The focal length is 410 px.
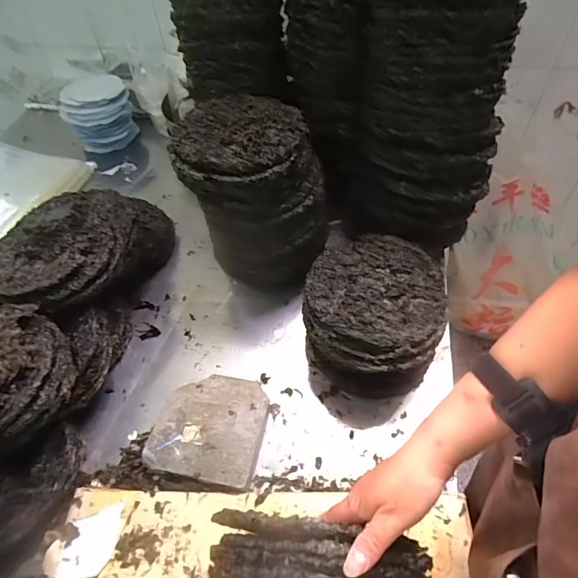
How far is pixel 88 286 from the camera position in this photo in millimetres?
602

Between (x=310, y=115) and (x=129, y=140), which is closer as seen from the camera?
(x=310, y=115)

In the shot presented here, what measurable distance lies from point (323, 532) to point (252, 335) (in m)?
0.410

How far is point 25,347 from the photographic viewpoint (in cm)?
52.2

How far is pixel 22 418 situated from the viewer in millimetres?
486

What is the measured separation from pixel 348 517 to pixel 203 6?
2.577 ft

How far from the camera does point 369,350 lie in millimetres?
543

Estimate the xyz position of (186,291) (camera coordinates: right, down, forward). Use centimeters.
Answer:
(-19.0, 0.5, 77.1)

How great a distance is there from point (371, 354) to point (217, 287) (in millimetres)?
342

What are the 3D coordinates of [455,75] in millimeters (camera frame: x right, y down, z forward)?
(217, -279, 540)

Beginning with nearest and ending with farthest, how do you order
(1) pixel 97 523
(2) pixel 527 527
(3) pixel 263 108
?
(2) pixel 527 527
(1) pixel 97 523
(3) pixel 263 108

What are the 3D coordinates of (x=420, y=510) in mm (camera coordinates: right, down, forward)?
(99, 167, 311)

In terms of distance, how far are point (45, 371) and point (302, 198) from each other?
42.0 centimetres

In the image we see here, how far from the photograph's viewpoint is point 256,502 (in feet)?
1.710

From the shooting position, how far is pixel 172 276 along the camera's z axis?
31.45 inches

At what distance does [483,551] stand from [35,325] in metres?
0.585

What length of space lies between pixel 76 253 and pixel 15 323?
4.96 inches

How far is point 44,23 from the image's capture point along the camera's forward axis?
1197 mm

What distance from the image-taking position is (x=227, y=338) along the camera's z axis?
70.6cm

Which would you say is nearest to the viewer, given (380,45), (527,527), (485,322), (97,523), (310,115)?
(527,527)

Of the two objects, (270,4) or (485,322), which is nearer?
(270,4)

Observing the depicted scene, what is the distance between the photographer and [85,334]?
605mm

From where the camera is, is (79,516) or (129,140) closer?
(79,516)
